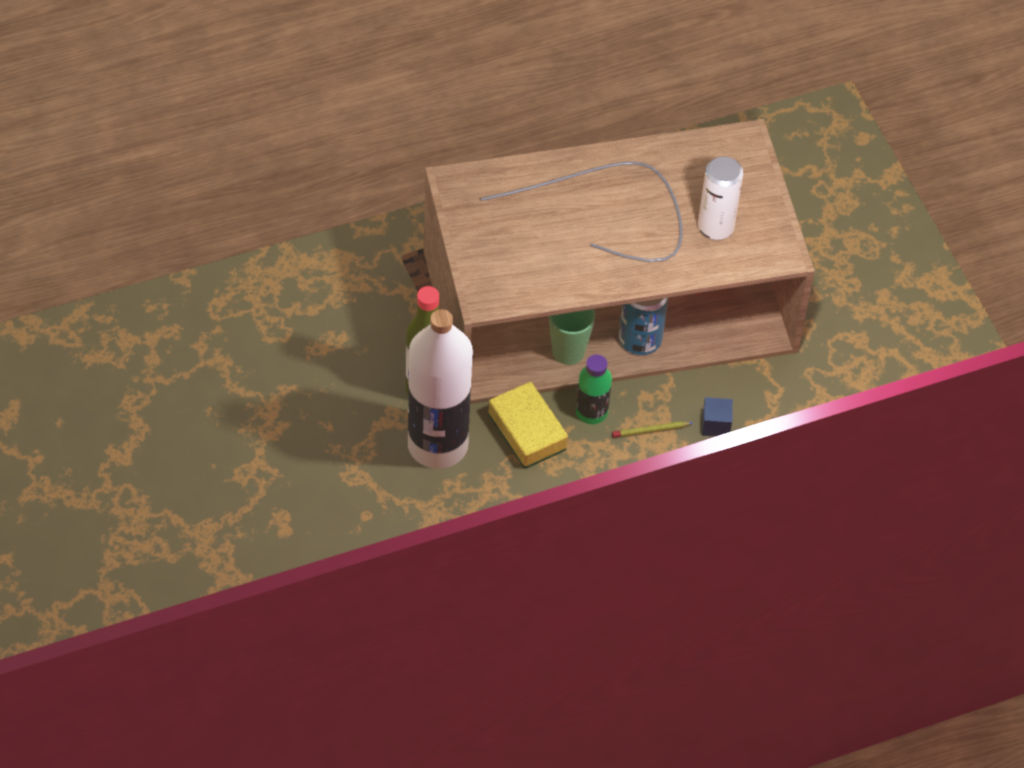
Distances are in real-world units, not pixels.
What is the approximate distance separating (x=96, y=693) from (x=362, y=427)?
0.774 m

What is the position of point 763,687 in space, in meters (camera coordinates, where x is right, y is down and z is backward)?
(0.373, 0.450, -4.463)

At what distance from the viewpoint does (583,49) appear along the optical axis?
559.6 cm

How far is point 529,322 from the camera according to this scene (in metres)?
4.481

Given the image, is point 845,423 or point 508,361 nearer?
point 845,423

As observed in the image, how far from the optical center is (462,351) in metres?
4.150

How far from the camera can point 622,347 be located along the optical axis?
4461 millimetres

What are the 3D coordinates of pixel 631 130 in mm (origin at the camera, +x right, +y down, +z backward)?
(218, -463, -5491)

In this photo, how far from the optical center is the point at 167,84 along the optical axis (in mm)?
5512

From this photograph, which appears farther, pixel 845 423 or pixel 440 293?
pixel 440 293

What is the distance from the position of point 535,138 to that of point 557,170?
3.552ft

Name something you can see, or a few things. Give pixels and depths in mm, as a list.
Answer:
- can (720, 198): 4252 mm
- bottle (594, 391): 4324 mm

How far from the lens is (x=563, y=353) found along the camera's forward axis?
4412 millimetres

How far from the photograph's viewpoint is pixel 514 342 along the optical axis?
4.459 metres

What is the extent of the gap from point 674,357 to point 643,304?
0.439ft

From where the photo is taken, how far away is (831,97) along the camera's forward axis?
4762mm

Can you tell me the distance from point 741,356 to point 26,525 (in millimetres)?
1074
